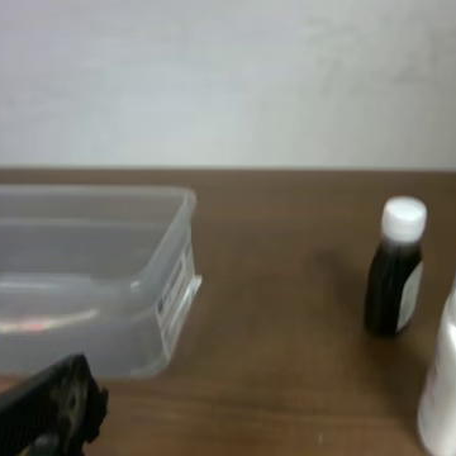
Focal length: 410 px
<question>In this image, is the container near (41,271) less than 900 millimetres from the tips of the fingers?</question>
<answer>yes</answer>
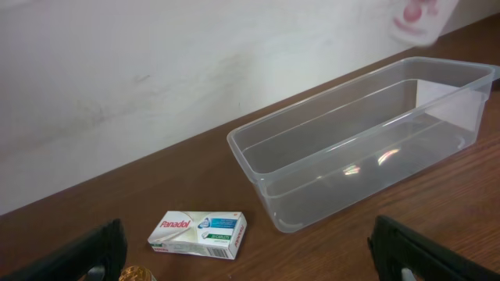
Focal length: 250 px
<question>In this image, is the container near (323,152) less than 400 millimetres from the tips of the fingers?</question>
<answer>yes</answer>
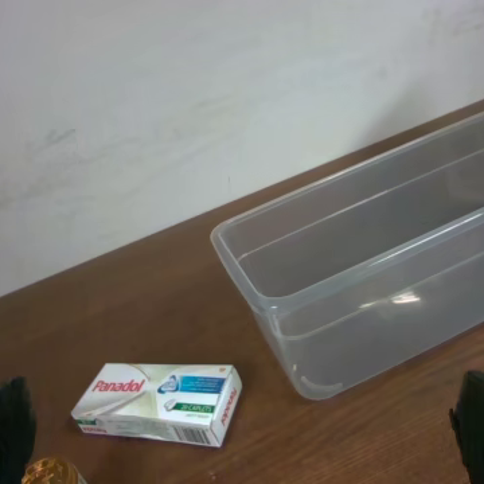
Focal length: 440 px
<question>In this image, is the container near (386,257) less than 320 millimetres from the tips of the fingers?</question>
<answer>yes</answer>
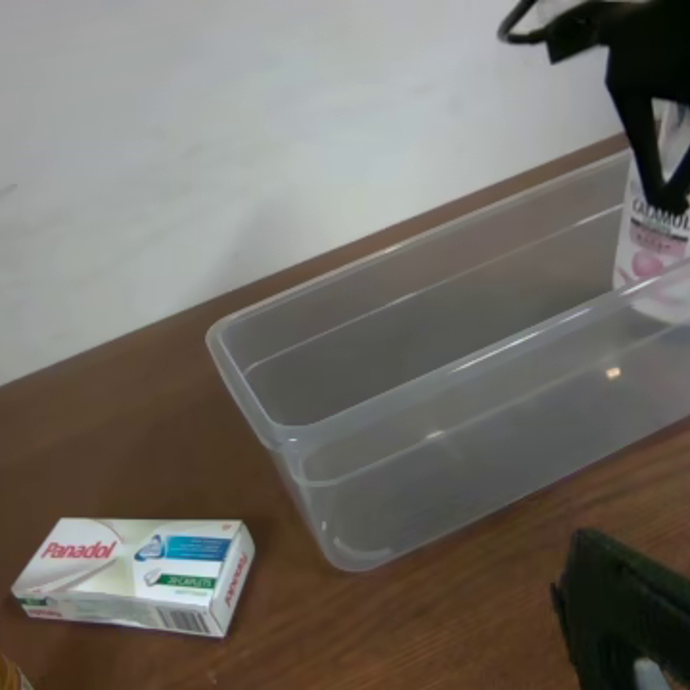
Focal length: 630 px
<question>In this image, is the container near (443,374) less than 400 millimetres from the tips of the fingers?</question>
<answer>yes</answer>
